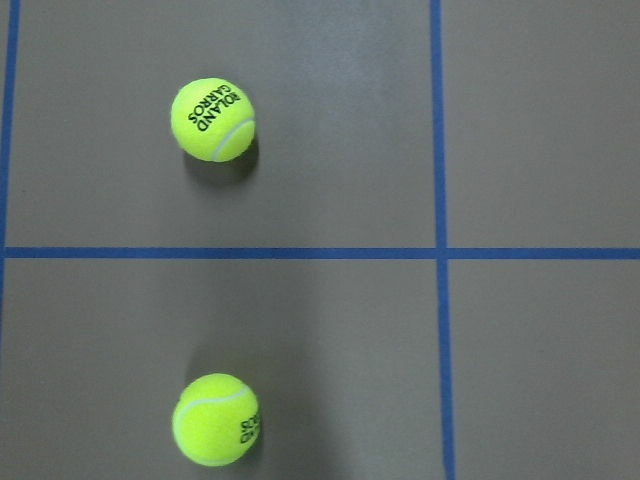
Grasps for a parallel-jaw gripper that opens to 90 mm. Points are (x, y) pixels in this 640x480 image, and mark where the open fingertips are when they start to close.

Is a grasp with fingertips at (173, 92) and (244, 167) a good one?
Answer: Yes

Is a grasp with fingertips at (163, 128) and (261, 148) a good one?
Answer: Yes

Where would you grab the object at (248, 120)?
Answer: [[174, 157], [256, 90]]

